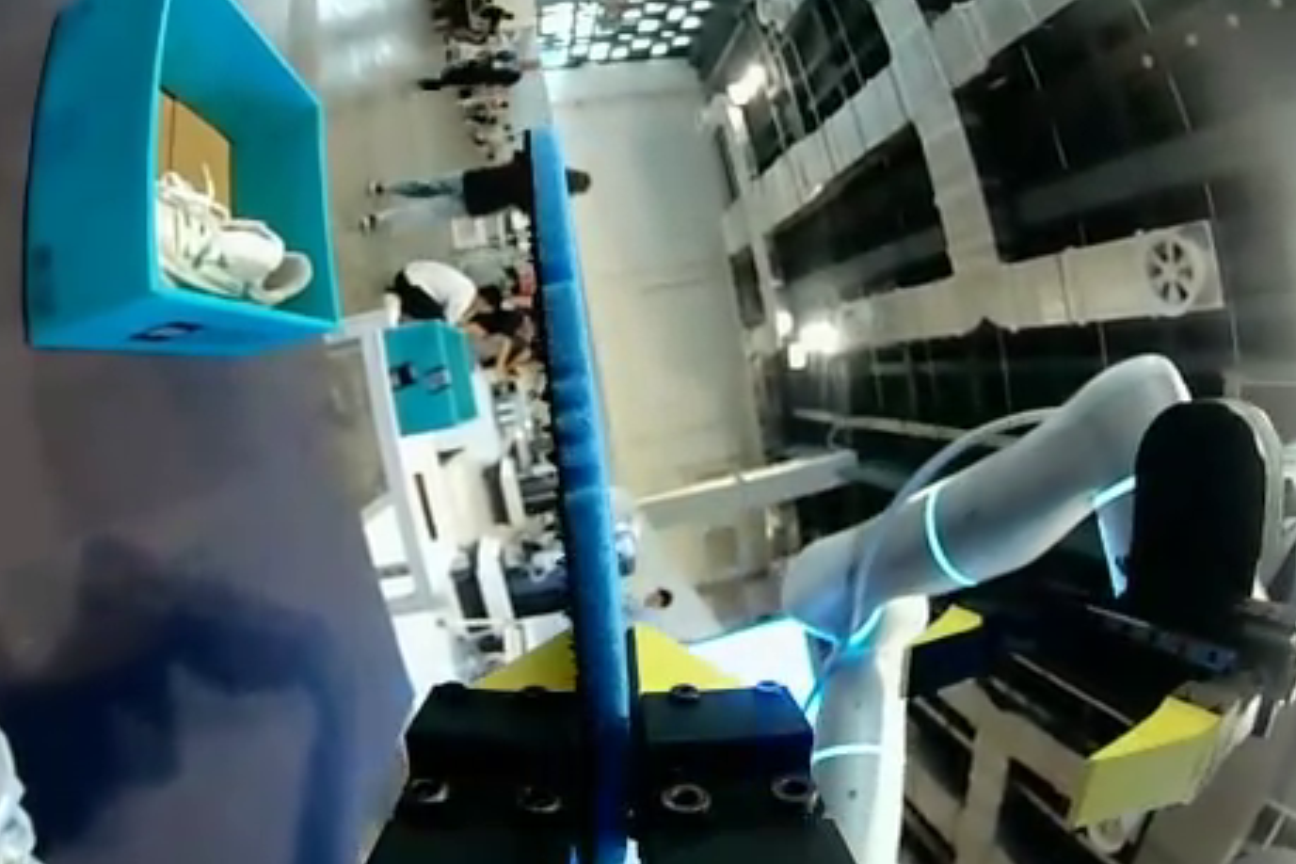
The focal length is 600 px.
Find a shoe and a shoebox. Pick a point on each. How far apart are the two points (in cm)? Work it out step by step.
Shoe: at (216, 255), depth ≈ 42.2 cm
Shoebox: at (430, 354), depth ≈ 148.7 cm
Gap in the image plane ≈ 13.2 cm
Depth gap = 148.7 - 42.2 = 106.5 cm
Total distance = √(gap in the image plane² + depth gap²) = √(13.2² + 106.5²) = 107.3 cm
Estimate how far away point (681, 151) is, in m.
8.652
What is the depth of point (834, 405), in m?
8.442
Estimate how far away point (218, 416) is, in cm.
54.9
